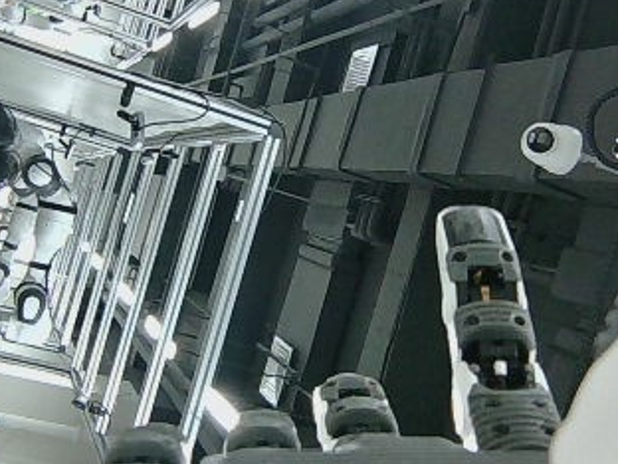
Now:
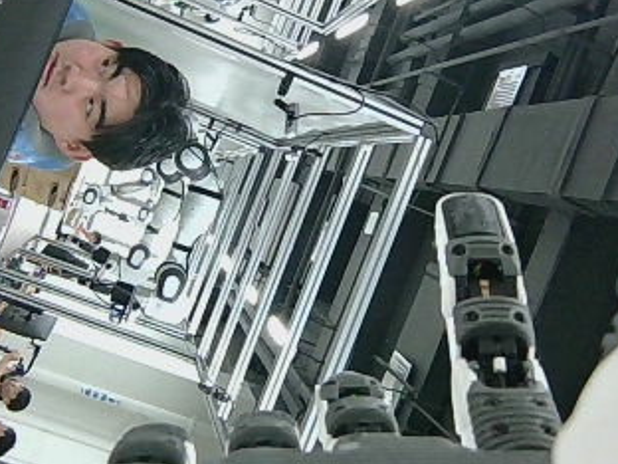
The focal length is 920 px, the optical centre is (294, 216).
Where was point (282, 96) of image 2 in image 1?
[125, 107]
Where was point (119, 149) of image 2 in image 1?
out of view
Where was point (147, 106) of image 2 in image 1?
out of view
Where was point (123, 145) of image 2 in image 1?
out of view
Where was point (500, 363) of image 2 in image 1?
on the gripper
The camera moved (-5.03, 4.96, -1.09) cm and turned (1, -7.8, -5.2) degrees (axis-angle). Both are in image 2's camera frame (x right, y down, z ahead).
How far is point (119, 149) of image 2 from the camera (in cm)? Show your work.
In image 1: out of view, so can't triangulate
Depth: about 133.1 cm
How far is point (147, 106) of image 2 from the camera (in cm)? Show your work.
In image 1: out of view, so can't triangulate
Depth: about 129.3 cm
